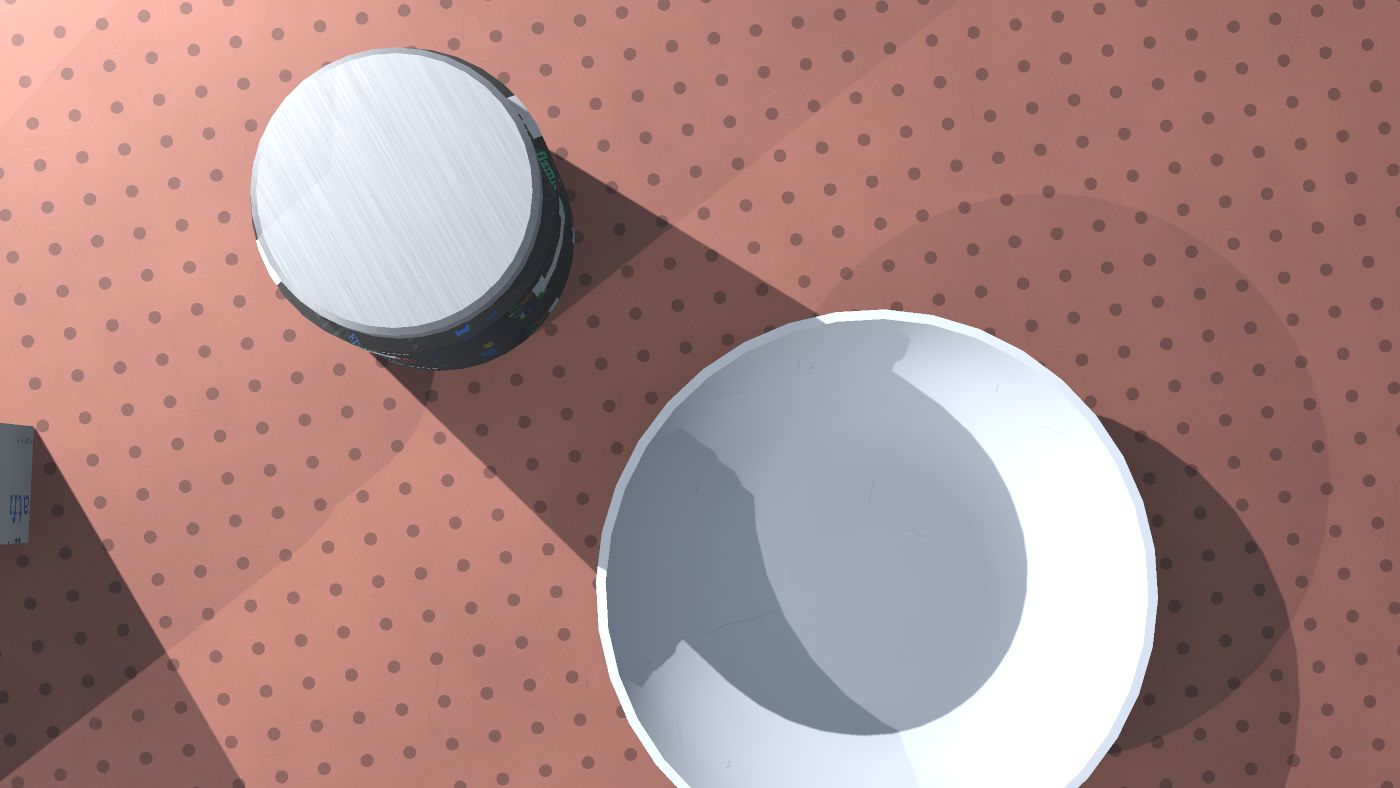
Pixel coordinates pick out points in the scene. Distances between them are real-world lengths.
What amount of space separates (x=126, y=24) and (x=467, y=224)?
191 mm

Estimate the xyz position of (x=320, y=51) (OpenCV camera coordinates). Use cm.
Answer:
(-12.4, -11.2, 75.2)

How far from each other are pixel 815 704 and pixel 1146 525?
12.0cm

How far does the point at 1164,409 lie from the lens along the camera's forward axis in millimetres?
747

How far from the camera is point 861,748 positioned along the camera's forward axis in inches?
28.95

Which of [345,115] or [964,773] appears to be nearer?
[345,115]

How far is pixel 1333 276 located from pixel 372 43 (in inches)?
12.72

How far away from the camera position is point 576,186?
0.750m

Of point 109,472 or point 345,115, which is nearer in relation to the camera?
point 345,115

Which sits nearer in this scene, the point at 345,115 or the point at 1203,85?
the point at 345,115

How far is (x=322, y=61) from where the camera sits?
751 millimetres

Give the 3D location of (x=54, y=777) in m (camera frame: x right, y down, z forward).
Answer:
(-0.208, 0.124, 0.741)

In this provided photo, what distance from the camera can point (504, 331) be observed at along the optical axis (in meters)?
0.683

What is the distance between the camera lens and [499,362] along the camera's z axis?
74.7 centimetres

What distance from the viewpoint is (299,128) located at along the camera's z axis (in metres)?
0.629

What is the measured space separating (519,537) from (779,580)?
0.280 feet

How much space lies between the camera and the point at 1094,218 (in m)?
0.749

